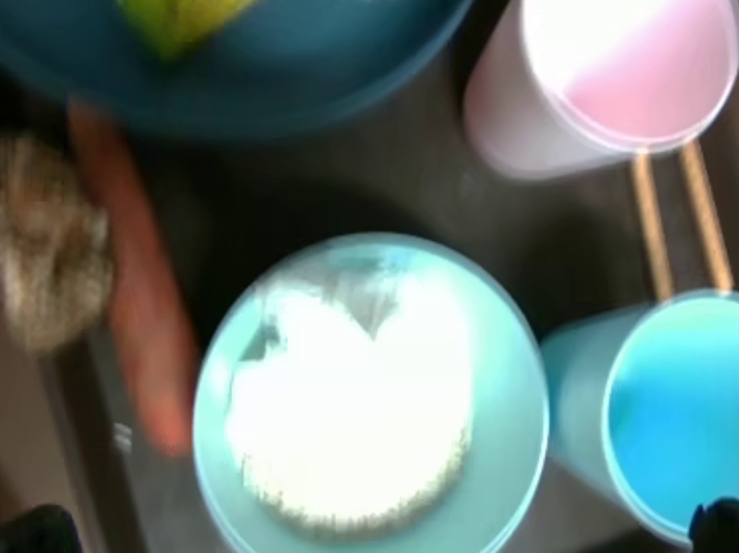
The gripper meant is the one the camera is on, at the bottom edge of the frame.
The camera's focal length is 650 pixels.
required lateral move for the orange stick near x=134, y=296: left
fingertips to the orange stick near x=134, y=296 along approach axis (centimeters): 13
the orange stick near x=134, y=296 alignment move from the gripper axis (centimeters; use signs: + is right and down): [-8, 2]
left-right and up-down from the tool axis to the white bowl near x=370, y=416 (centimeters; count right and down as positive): [-1, 8]
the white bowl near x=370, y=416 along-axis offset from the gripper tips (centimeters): 14
